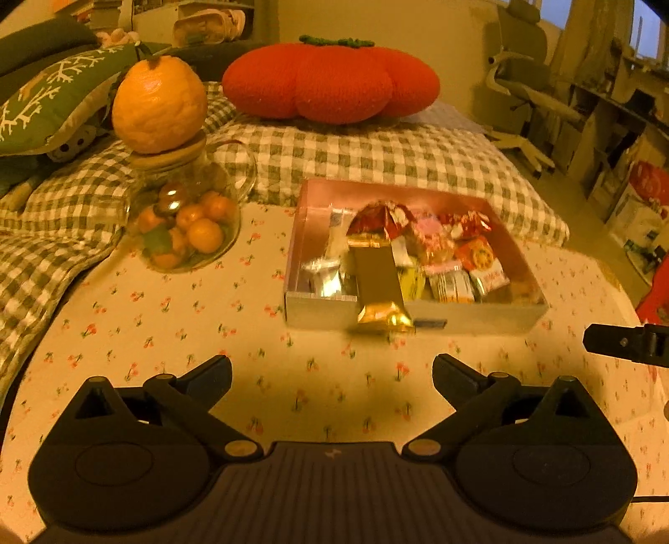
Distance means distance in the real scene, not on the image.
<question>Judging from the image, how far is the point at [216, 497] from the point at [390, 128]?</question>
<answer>approx. 52.3 cm</answer>
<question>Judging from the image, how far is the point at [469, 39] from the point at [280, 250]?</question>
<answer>approx. 223.5 cm</answer>
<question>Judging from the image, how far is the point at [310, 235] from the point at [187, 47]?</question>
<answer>approx. 74.7 cm</answer>
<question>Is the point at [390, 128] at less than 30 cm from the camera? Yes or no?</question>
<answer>no</answer>
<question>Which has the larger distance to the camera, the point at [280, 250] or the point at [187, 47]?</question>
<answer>the point at [187, 47]</answer>
